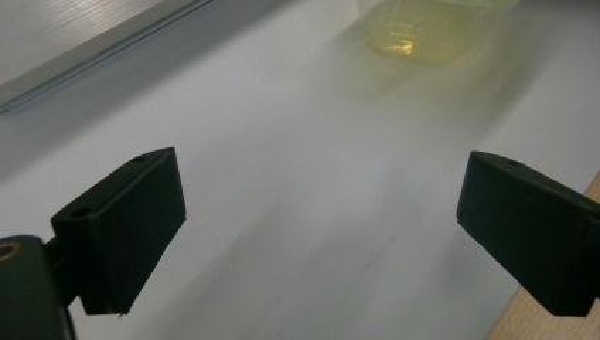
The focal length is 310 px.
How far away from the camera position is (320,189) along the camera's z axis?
14.2cm

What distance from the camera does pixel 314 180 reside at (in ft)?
0.47

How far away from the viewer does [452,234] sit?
0.424 feet

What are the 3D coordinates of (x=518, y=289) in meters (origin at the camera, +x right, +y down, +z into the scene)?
(0.085, 0.047, 0.119)

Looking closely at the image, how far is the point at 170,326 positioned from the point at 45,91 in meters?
0.16

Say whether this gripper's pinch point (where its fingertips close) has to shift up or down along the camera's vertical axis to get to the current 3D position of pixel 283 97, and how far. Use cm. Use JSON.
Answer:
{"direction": "up", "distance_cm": 4.2}

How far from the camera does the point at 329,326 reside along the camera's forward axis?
11.3 centimetres

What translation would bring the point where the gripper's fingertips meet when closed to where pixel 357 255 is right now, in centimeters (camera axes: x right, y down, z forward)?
(1.4, 3.3, 1.4)

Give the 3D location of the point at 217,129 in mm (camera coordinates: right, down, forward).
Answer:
(-43, -21, 161)

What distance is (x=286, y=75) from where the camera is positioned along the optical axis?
17.9 centimetres

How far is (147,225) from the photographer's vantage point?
0.262 ft

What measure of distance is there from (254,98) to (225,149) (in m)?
0.04

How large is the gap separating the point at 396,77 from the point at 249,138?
91 millimetres

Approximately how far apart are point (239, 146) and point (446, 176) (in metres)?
0.10

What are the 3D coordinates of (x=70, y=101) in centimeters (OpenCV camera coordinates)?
(-13.1, -3.9, 17.3)

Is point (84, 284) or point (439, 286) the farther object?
point (439, 286)

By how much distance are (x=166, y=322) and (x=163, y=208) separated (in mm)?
55

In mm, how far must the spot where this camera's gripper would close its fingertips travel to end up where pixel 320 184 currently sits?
32

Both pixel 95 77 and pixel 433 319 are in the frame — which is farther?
pixel 95 77

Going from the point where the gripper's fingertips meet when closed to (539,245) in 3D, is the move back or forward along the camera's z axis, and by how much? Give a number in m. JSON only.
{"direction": "back", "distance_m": 0.044}

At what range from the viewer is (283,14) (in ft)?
0.68

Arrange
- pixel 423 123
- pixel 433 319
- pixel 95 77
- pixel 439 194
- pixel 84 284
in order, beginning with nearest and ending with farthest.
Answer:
pixel 84 284 < pixel 433 319 < pixel 439 194 < pixel 423 123 < pixel 95 77

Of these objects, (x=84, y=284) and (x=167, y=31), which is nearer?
(x=84, y=284)

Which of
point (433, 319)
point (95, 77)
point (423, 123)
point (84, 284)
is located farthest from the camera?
point (95, 77)

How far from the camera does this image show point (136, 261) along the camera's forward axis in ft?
0.25

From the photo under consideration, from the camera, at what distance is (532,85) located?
0.17 m
